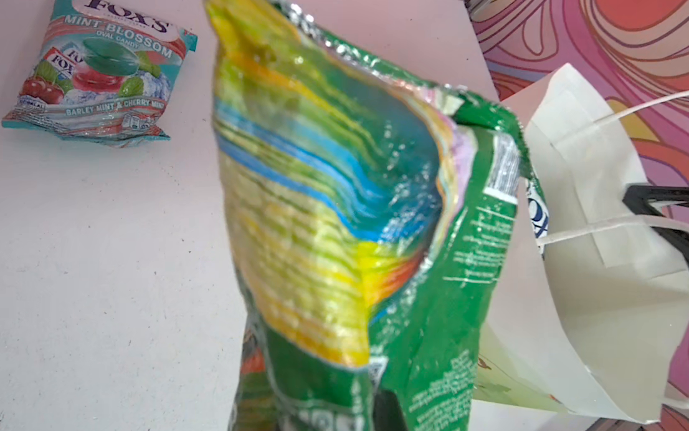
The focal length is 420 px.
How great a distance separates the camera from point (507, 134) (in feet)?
0.452

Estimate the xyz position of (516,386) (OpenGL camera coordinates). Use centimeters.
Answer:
(12.2, -11.3, -31.6)

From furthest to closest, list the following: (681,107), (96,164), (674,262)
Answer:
(681,107), (96,164), (674,262)

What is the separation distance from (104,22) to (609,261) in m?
0.500

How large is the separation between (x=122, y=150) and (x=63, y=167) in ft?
0.169

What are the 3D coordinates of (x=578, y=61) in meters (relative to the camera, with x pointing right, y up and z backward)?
(0.398, 0.249, -0.724)

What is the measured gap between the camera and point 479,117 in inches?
5.22

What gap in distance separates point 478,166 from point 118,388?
350 millimetres

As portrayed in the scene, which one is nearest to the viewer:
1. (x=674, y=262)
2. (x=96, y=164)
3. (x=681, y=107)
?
(x=674, y=262)

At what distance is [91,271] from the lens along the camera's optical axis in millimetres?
355

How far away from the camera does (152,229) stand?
390mm

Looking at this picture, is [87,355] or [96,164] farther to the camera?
[96,164]

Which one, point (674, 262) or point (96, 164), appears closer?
point (674, 262)

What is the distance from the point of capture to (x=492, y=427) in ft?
1.836

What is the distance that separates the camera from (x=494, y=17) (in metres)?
0.835

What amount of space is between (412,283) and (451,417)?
4.9 cm

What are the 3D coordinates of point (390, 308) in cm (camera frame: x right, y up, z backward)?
(1.1, -2.0, -10.2)

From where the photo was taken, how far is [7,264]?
0.324 m

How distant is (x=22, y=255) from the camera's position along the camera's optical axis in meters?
0.330

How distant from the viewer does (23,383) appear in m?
0.314

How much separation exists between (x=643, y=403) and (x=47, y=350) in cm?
42.8

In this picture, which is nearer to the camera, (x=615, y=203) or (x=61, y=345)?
(x=61, y=345)

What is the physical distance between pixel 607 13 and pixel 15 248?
0.840m
